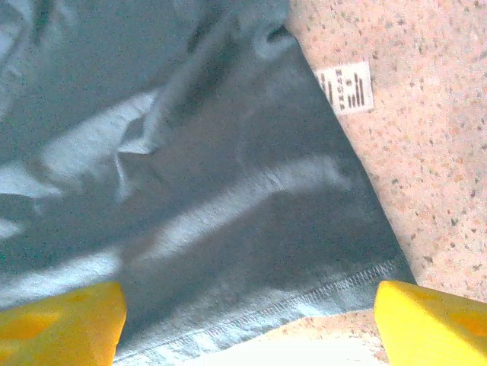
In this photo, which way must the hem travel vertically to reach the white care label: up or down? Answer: up
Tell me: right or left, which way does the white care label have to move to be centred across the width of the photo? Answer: left
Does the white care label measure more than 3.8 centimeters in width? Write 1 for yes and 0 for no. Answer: 0
